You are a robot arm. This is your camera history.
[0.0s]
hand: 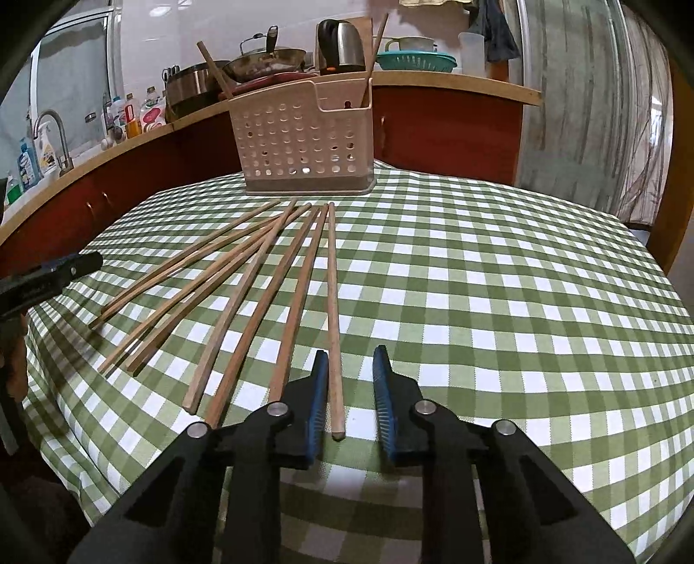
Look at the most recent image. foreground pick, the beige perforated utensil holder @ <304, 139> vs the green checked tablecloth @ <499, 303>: the green checked tablecloth
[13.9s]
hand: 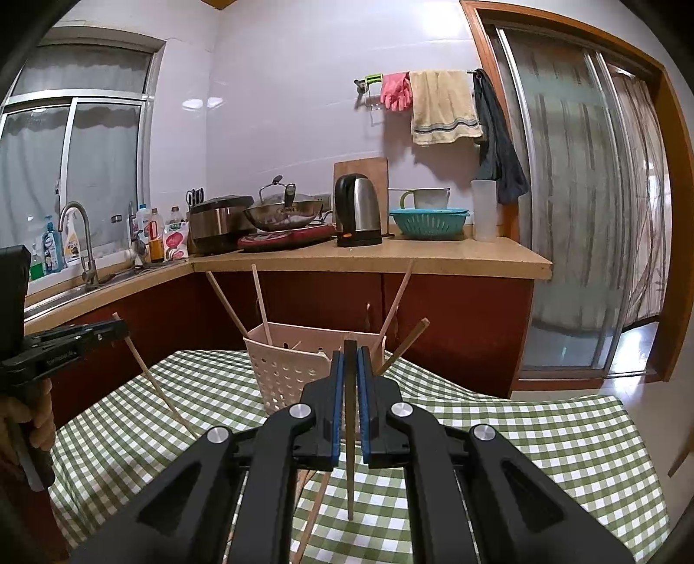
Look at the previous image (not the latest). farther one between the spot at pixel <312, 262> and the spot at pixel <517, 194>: the spot at pixel <517, 194>
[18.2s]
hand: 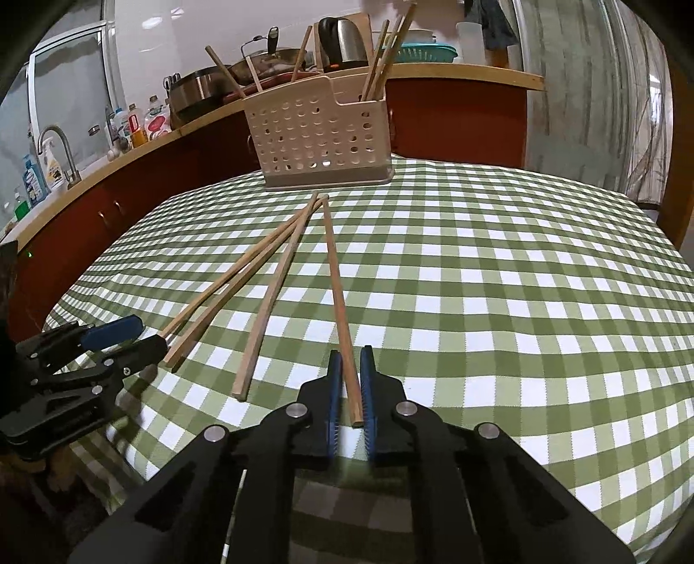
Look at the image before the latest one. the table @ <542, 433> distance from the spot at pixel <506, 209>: 36 inches
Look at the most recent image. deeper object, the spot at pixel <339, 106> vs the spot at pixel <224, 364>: the spot at pixel <339, 106>
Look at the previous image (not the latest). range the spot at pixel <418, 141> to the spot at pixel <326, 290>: 29 inches
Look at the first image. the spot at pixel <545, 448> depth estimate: 3 inches
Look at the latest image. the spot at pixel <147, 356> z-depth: 5 inches
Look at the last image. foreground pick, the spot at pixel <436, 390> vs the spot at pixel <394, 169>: the spot at pixel <436, 390>
